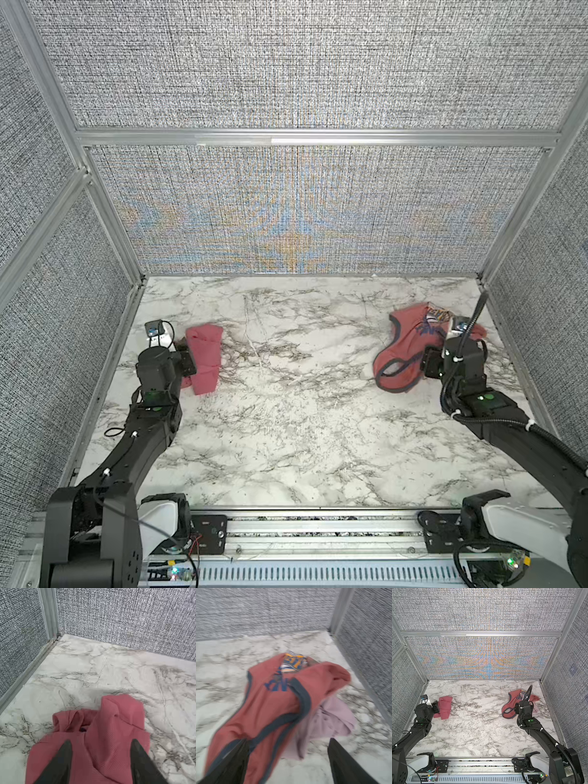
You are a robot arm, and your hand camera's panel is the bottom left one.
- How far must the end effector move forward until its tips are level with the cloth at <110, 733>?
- 6.7 centimeters
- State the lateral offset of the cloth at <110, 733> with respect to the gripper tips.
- right by 1.6 centimeters
